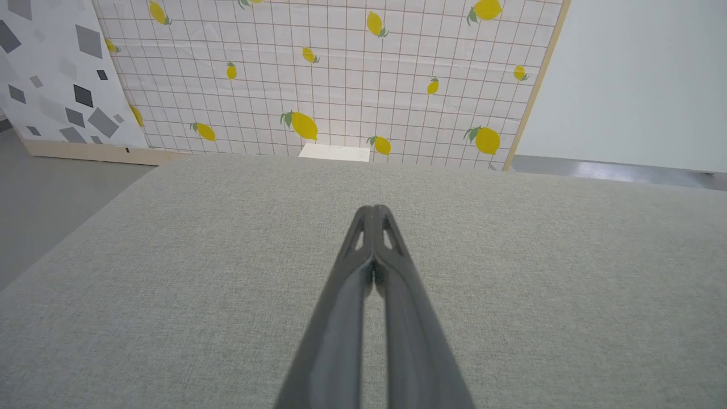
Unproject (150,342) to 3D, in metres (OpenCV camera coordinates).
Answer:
(-0.149, 0.105, 0.190)

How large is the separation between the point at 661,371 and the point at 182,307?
1.166ft

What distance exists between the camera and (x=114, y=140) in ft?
3.33

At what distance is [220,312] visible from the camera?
0.21 meters

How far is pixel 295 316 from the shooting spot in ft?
0.69

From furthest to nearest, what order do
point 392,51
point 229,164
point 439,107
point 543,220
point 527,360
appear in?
1. point 439,107
2. point 392,51
3. point 229,164
4. point 543,220
5. point 527,360

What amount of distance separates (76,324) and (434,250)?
29.8 cm

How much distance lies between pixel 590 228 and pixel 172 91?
3.663 feet

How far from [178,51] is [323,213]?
2.770ft

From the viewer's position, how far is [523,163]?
1.16 metres

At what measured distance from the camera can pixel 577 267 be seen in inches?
10.14

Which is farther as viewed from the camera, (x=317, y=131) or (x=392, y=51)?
(x=317, y=131)

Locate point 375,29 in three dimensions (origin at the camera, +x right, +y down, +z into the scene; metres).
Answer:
(0.037, -0.450, 0.756)

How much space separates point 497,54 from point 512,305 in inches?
30.32

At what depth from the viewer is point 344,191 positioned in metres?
0.36

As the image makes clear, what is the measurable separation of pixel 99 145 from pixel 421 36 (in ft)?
4.03

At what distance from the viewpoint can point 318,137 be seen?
95.1 centimetres

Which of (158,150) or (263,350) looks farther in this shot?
(158,150)

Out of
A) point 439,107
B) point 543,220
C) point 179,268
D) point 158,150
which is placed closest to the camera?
point 179,268

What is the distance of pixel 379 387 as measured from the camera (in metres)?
0.17

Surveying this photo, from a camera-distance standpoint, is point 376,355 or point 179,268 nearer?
point 376,355

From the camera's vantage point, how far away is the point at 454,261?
0.847 feet

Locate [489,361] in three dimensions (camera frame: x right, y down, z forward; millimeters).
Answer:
(87, 115, 186)
